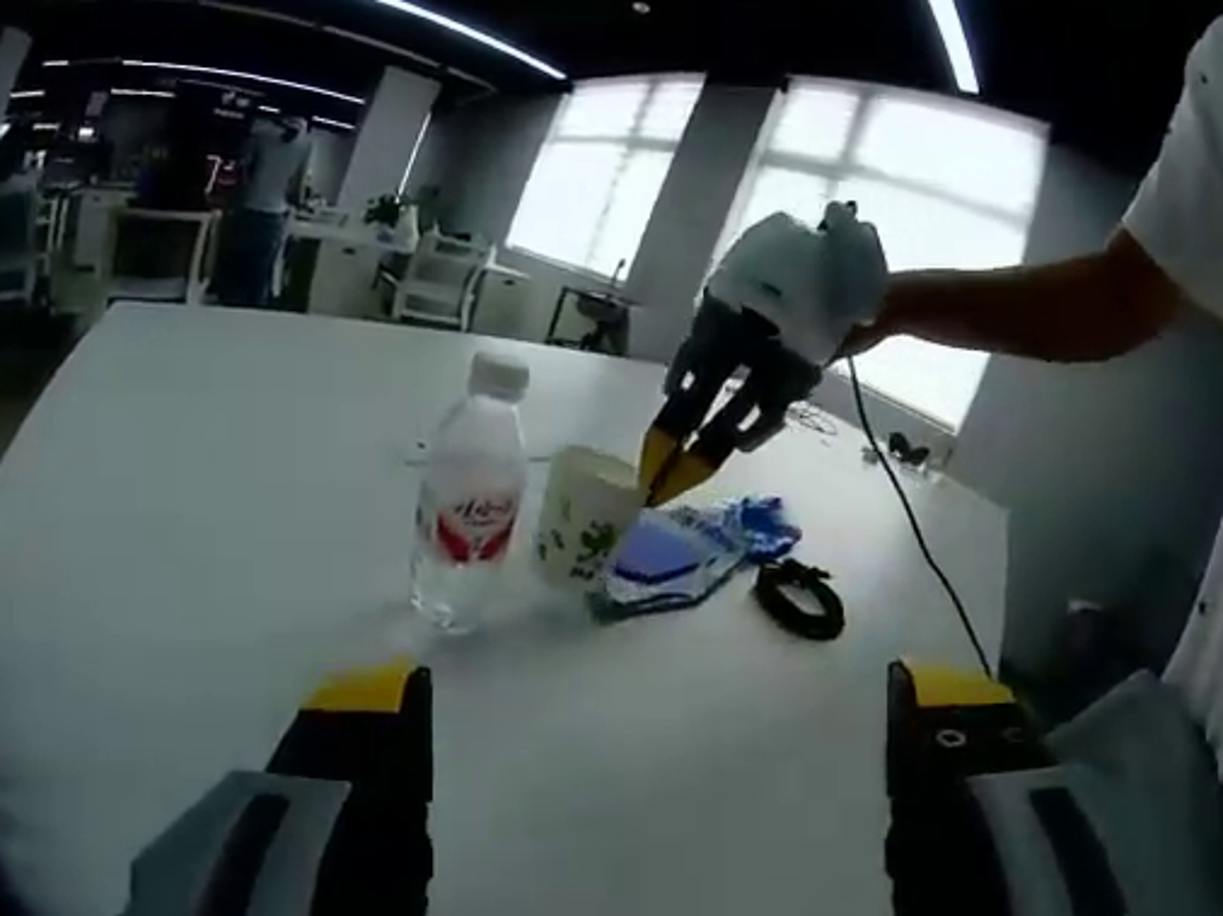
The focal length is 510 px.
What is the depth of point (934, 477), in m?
1.64
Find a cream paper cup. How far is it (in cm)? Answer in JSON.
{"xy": [586, 516], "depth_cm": 29.8}
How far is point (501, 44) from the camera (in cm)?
316.1
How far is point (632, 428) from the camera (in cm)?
85.9
